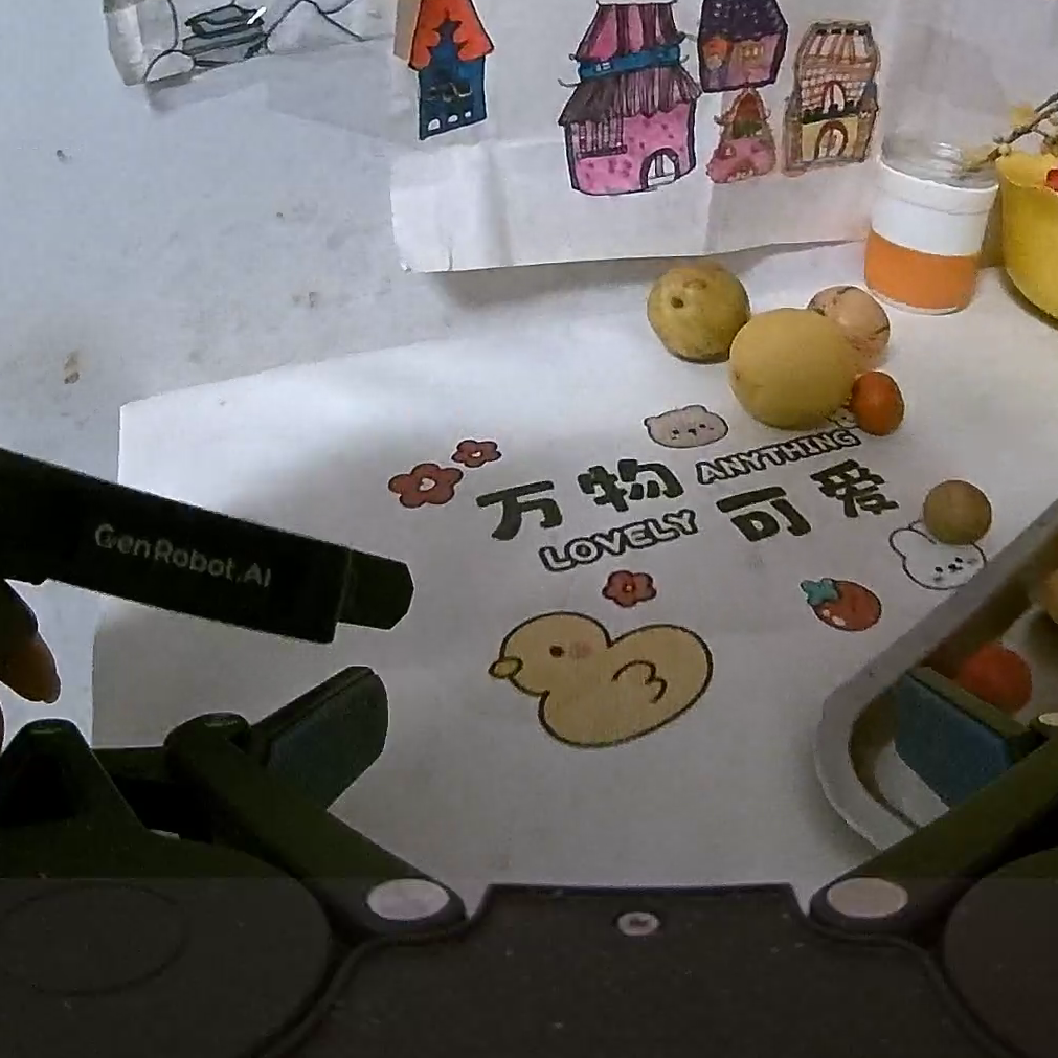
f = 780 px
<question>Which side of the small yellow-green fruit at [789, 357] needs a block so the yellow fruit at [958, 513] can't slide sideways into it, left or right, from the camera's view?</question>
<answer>right</answer>
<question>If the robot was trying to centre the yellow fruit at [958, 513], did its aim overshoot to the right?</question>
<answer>no</answer>
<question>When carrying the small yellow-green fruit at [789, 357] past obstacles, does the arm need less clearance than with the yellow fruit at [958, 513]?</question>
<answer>no</answer>
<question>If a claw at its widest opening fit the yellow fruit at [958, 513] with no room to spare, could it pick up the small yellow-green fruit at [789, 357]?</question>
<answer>no</answer>
